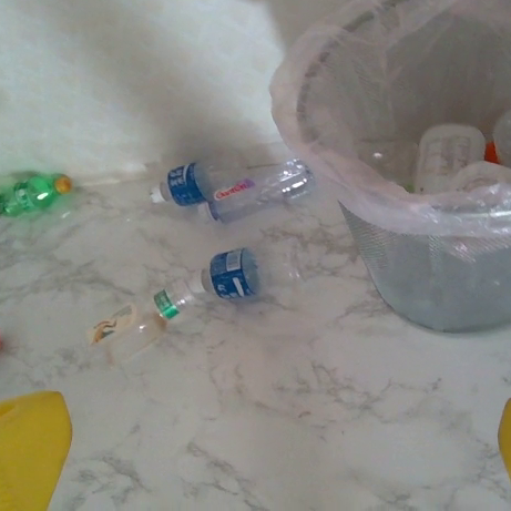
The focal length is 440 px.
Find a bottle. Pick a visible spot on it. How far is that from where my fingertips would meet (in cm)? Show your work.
Where the fingertips would meet: at (285, 417), depth ~ 9.3 cm
Bottle: at (34, 194), depth ~ 81.4 cm
Forward = object depth - fingertip depth = 81.4 - 9.3 = 72.1 cm
Right of the fingertips ~ -46.5 cm
Down from the fingertips ~ -13.8 cm
Total distance = sqrt(forward**2 + right**2 + down**2) = sqrt(72.1**2 + (-46.5)**2 + (-13.8)**2) = 86.9 cm
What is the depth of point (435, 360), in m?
0.492
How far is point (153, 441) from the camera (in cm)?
54.2
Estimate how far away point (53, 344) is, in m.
0.671
